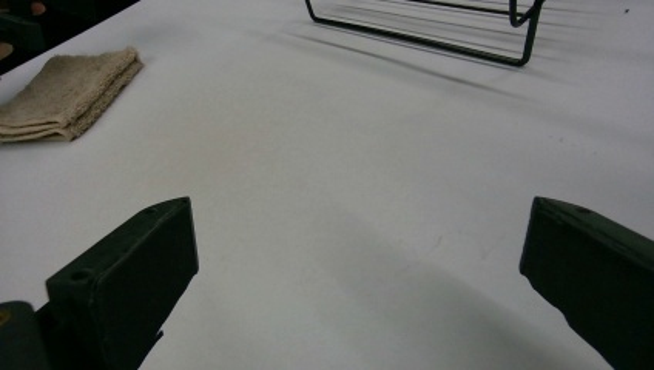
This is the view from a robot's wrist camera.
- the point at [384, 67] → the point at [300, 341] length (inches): 7.4
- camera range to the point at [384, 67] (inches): 9.4
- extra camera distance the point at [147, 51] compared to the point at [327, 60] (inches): 4.8
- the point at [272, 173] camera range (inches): 7.9
